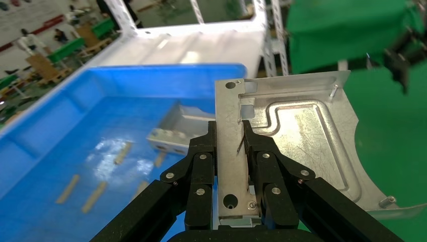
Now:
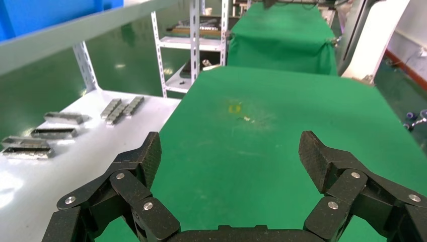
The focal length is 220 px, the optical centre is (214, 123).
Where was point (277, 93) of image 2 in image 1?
[373, 102]
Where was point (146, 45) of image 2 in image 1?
hidden
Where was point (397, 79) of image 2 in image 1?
out of view
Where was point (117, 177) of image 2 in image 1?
on the gripper
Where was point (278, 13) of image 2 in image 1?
out of view
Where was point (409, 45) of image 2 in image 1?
out of view
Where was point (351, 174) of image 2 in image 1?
on the gripper
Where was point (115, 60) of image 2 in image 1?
hidden
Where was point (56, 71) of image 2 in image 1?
hidden
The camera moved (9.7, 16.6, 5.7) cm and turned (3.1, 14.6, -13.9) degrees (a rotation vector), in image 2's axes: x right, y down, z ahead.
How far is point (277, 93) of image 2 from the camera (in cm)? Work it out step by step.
Match in image 1: (373, 102)
Lens distortion: small
Corrected for the turn = (373, 102) rotated by (-3.1, -14.6, 13.9) degrees = (299, 143)
Parallax in y = 143 − 93 = 50 px
Pixels from centre = 143 − 123 = 20 px
Depth = (focal length × move down − pixels from centre × move ahead) ÷ parallax = (220 × 16.6 − 20 × 5.7) ÷ 50 = (3652 − 114) ÷ 50 = 3538 ÷ 50 = 70.8 cm
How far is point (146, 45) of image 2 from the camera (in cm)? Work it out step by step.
Match in image 1: hidden, so can't triangulate
Depth ≈ 374.9 cm
